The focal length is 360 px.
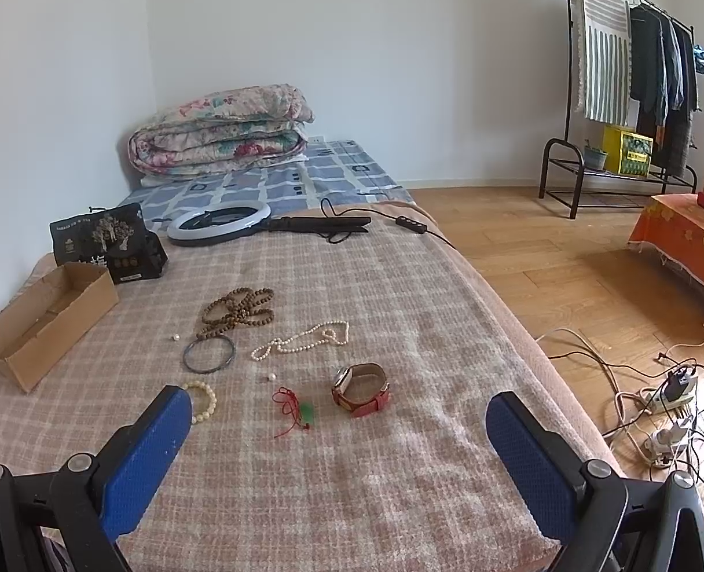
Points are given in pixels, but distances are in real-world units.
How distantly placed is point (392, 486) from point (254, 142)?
4.320ft

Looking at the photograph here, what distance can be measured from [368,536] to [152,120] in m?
1.445

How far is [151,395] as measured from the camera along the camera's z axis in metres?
0.360

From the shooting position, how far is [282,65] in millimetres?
1527

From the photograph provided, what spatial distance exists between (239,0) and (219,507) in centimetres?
196.5

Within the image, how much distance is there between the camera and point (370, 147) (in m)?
1.844

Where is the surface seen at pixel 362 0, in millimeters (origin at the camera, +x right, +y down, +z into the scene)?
(75, -1460, 1400)

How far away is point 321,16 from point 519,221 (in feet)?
4.680

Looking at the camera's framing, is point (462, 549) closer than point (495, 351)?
Yes

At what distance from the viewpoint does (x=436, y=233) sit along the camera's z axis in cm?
72.7

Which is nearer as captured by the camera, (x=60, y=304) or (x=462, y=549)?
(x=462, y=549)

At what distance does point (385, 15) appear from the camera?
4.798 ft

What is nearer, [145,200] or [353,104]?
[145,200]

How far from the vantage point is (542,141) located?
1950mm

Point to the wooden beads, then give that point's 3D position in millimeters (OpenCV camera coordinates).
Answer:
(236, 310), at (-163, 35, 487)

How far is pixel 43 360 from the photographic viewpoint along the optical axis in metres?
0.363

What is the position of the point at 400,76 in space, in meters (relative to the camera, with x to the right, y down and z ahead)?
(0.269, -1.111, 1.656)

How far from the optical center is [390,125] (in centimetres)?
179.5
